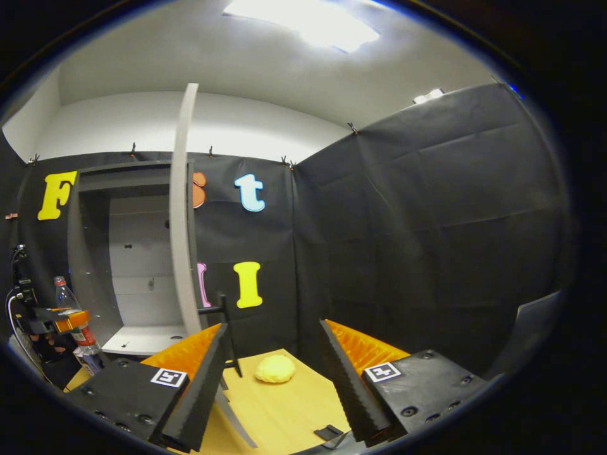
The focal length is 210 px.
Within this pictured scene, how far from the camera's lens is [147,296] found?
0.556 meters

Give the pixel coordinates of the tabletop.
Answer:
[281, 411]

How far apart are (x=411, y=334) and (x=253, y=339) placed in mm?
815

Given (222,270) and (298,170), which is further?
(298,170)

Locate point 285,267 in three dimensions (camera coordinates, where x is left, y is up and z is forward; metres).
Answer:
(0.103, -0.270, 1.172)

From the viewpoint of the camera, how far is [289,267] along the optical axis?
118.8 centimetres

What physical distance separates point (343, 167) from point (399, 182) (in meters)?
0.370

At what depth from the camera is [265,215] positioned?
1203 millimetres

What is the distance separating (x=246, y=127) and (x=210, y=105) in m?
0.485

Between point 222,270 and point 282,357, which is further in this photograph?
point 222,270

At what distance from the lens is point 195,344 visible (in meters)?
0.094

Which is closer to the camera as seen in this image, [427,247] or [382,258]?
[427,247]

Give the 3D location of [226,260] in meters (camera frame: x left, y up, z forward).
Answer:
(0.399, -0.197, 0.981)

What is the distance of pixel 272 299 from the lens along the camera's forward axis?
42.10 inches

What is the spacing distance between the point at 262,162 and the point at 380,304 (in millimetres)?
1217

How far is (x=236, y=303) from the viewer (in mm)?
945

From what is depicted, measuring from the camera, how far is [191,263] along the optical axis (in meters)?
0.405

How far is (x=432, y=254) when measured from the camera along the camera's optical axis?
0.668 metres
